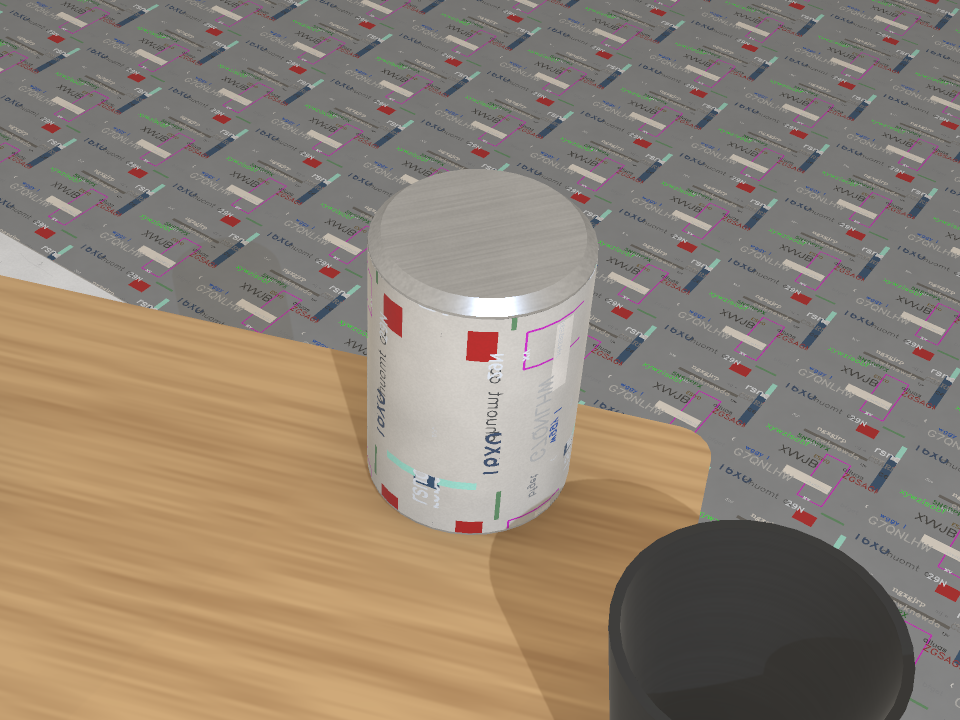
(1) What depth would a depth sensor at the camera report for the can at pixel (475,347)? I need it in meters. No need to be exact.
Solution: 0.46 m.
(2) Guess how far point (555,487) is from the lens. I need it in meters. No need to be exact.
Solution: 0.52 m.
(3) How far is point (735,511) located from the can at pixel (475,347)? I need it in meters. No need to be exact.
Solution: 1.35 m.
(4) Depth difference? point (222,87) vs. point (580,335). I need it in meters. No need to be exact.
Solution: 1.87 m.
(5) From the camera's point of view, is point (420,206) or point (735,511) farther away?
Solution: Point (735,511).
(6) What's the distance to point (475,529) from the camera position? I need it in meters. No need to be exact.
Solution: 0.52 m.
